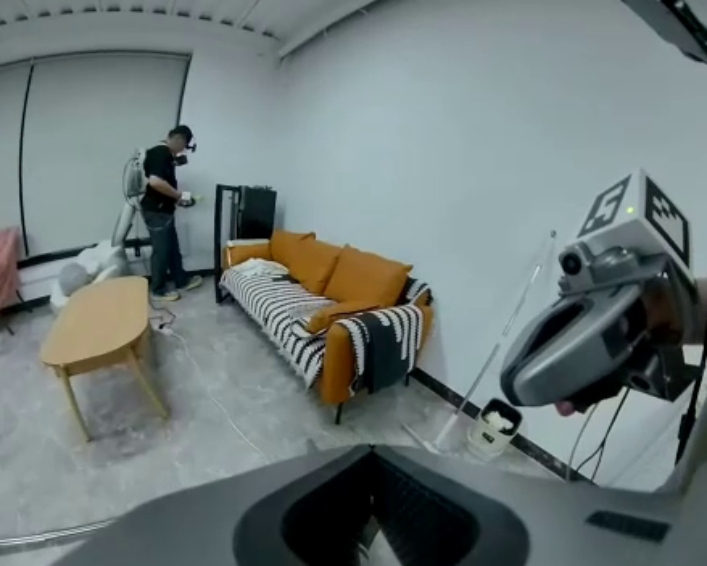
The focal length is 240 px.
**Question:** i need the depth for pixel (553, 162)
**Answer:** 2.9 ft

**Question:** Pixel (277, 223) is how far from the camera?
**Answer:** 9.1 ft

**Question:** So how far away from us is pixel (210, 316) in this picture?
**Answer:** 6.2 ft

**Question:** Compute the depth of pixel (330, 141) in camera coordinates.
**Answer:** 6.5 ft

**Question:** How far away from the viewer does pixel (324, 305) sit?
**Answer:** 4.7 ft

**Question:** Pixel (166, 150) and pixel (353, 271): which of them is farther from the lens?
**Answer:** Pixel (166, 150)

**Question:** How long would a straight line from pixel (324, 305) to pixel (553, 162) be?
**Answer:** 4.5 ft

